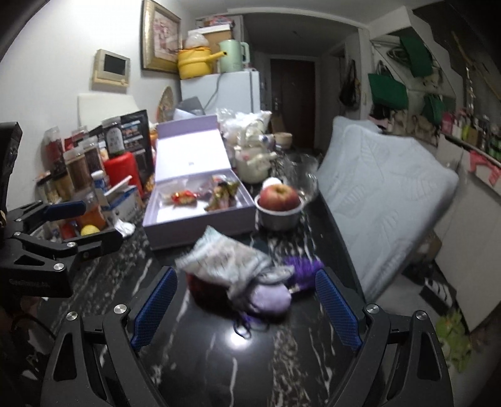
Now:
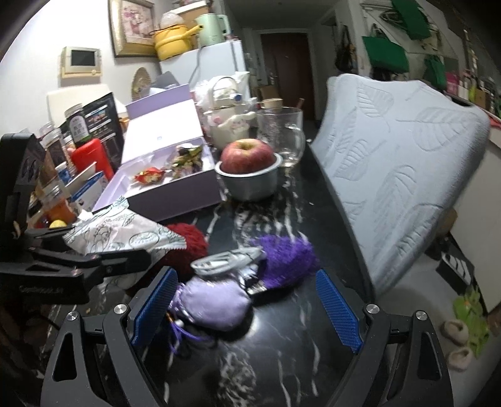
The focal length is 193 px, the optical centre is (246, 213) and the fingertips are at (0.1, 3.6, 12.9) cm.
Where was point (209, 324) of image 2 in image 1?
[268, 312]
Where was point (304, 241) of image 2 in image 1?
[318, 262]
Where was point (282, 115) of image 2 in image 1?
[304, 164]
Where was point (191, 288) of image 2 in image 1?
[257, 289]
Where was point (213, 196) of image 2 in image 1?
[249, 225]
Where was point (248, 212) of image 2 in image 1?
[276, 239]
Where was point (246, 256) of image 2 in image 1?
[287, 271]
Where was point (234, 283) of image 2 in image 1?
[284, 287]
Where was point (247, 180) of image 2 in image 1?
[281, 216]
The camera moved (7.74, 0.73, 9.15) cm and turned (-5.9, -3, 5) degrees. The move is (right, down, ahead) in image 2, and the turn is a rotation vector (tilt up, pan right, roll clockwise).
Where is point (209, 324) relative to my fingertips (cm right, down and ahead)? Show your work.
In image 1: (268, 312)
Lens distortion: too large to triangulate
Depth by eye ≈ 13.2 cm
Right of the camera ≈ -2.9 cm
Down from the camera ≈ 8.7 cm
From the fingertips = (right, down, depth) - fingertips = (-2.9, 8.7, 13.2) - (0.1, 3.6, 12.9) = (-3.0, 5.1, 0.3) cm
Between the fingers? no
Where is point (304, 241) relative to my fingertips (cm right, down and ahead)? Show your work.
In image 1: (318, 262)
Lens distortion: too large to triangulate
Depth by eye ≈ 20.6 cm
Right of the camera ≈ 6.4 cm
Down from the camera ≈ 3.1 cm
From the fingertips = (right, down, depth) - fingertips = (6.4, 3.1, 20.6) - (0.1, 3.6, 12.9) = (6.3, -0.5, 7.7) cm
Between the fingers? no
